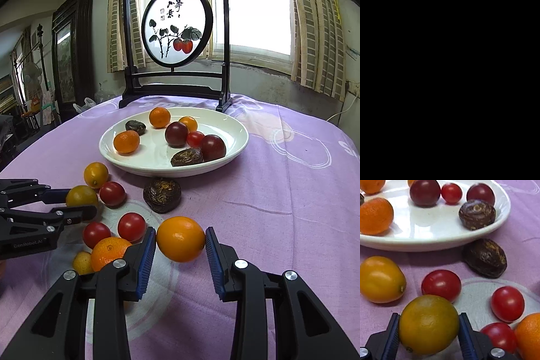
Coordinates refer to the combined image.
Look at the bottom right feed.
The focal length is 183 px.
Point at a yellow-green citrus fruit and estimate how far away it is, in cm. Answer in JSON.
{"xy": [429, 323], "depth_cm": 10.1}
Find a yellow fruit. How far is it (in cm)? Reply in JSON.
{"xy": [380, 279], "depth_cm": 13.1}
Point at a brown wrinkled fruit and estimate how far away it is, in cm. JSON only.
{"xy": [485, 258], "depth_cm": 16.1}
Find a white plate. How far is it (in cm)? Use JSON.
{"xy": [401, 240], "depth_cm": 14.2}
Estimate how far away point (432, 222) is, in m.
0.212
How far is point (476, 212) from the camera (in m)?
0.188
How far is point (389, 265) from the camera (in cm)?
13.9
